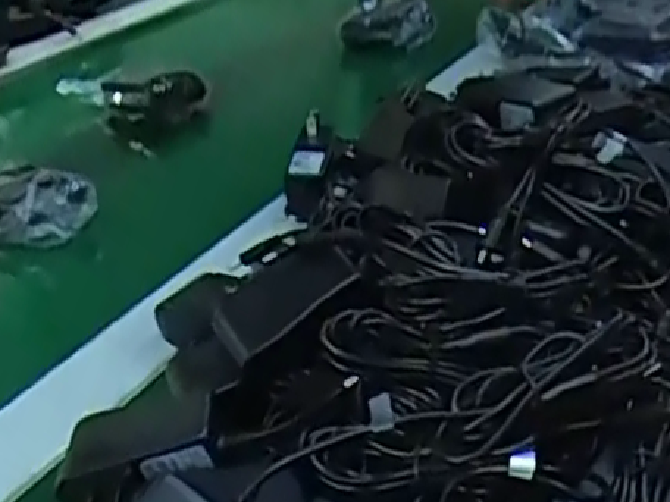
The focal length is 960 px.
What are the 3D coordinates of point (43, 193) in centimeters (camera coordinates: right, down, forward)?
(-20.6, -4.1, 68.3)

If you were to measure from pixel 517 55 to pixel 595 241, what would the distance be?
1.657ft

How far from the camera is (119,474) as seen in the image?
16.10 inches

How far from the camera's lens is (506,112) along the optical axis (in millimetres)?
593

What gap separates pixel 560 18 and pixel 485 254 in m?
0.625

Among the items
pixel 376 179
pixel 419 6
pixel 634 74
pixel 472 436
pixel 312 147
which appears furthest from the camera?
pixel 419 6

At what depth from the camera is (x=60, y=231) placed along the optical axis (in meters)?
0.681

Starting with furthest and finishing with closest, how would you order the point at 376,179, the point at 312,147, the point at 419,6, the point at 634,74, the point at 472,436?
the point at 419,6 > the point at 634,74 > the point at 312,147 > the point at 376,179 > the point at 472,436

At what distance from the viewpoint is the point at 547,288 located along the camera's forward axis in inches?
16.13

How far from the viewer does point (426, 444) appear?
0.377 m

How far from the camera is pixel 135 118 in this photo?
91.5 cm

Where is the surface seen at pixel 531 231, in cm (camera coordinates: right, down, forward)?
(9.8, -1.0, 47.9)

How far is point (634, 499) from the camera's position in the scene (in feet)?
1.168

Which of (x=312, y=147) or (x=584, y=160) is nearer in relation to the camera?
(x=584, y=160)

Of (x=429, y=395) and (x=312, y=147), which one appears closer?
(x=429, y=395)

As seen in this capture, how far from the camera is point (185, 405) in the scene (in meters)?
0.443

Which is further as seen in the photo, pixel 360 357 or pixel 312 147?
pixel 312 147

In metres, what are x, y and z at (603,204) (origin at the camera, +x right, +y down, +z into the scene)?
(0.141, -0.024, 0.501)

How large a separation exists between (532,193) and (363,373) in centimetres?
15.4

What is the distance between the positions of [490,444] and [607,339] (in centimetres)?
6.7

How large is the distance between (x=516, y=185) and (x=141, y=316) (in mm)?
225

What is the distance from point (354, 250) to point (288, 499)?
0.413 feet

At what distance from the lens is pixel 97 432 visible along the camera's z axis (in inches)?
17.19
